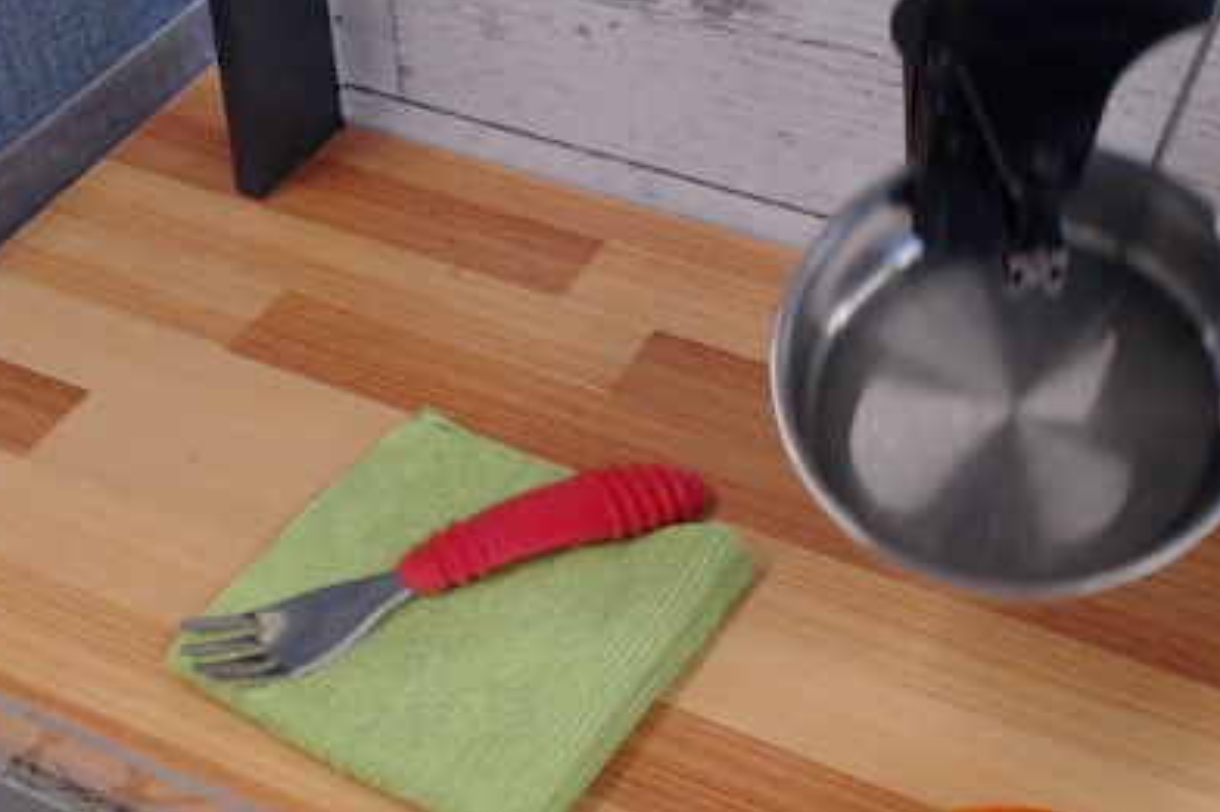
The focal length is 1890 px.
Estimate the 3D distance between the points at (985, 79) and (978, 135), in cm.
1.6
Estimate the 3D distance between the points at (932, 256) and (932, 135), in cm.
3.8
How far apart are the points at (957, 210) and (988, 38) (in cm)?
4.9
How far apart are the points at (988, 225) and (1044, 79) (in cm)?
5.4
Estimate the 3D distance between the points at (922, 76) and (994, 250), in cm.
4.1
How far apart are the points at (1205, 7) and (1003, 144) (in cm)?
4.7
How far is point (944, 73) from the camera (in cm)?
37.9
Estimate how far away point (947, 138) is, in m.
0.353
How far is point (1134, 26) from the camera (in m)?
0.341
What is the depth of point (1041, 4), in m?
0.336
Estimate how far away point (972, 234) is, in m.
0.391
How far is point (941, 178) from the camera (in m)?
0.363
